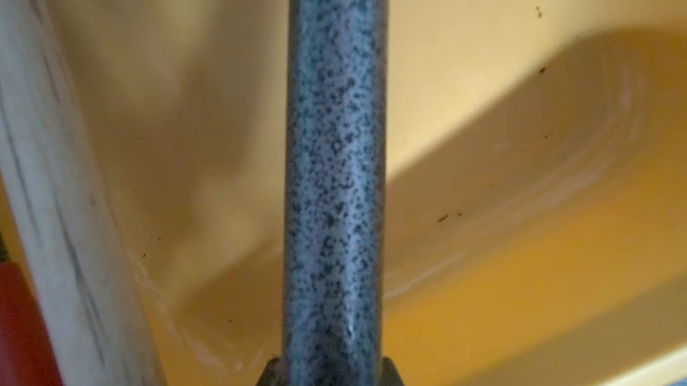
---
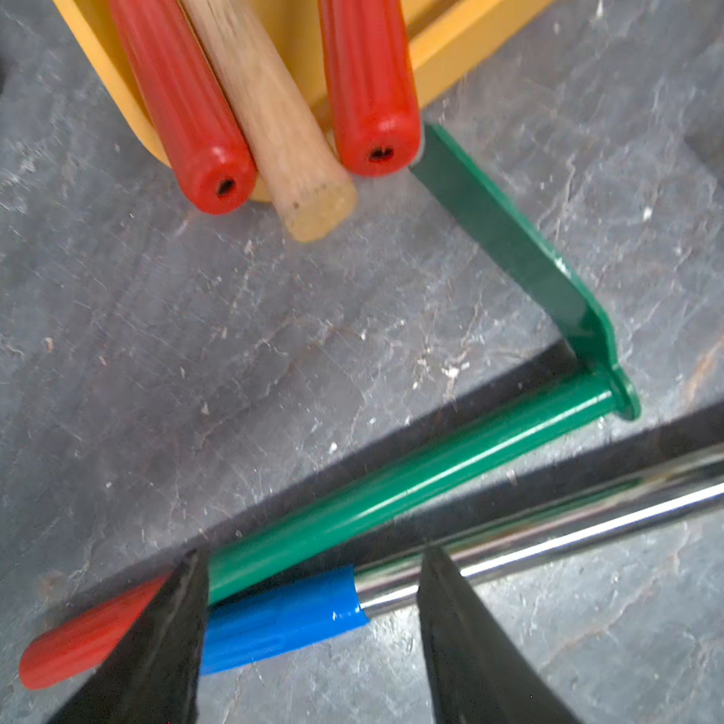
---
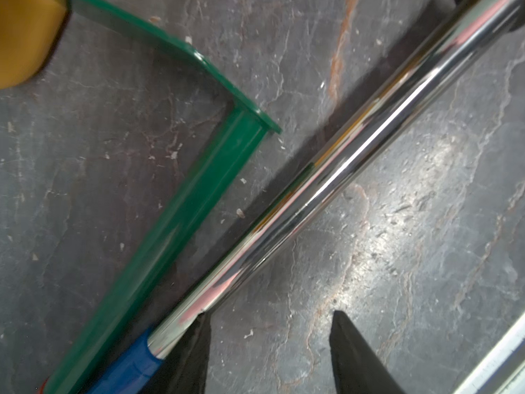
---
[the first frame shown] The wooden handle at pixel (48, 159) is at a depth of three inches.
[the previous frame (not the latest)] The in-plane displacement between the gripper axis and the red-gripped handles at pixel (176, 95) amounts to two inches to the left and four inches up.
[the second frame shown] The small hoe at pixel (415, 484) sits four inches from the gripper's fingertips.
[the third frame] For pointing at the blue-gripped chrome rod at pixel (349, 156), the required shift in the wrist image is up.
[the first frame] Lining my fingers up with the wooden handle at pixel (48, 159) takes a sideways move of three inches to the left.
